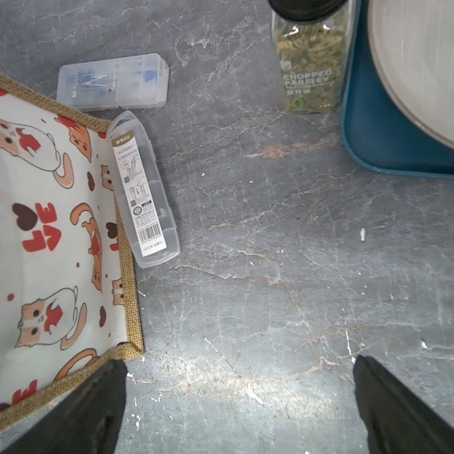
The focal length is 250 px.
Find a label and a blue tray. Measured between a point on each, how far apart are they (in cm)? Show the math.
Label: at (135, 183), depth ≈ 23.6 cm
Blue tray: at (385, 142), depth ≈ 18.9 cm
Offset in the image plane ≈ 20.7 cm
Depth offset = 23.6 − 18.9 = 4.7 cm
Total distance = √(offset in the image plane² + depth offset²) = √(20.7² + 4.7²) = 21.2 cm
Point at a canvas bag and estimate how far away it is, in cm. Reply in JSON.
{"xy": [11, 309], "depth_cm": 13.1}
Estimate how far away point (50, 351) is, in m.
0.160
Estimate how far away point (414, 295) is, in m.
0.184
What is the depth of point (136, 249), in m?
0.231
